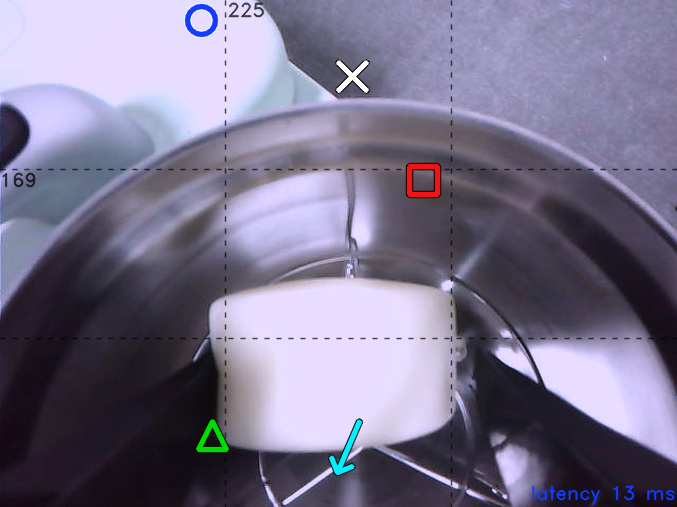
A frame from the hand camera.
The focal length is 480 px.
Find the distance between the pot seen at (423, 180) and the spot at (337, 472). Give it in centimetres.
Approx. 8.8cm.
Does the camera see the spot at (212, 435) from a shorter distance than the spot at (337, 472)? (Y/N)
Y.
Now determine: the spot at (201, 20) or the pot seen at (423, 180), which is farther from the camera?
The spot at (201, 20).
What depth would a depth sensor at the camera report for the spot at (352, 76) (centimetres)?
Approx. 25.1cm.
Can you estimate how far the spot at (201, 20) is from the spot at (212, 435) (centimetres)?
Approx. 12.6cm.
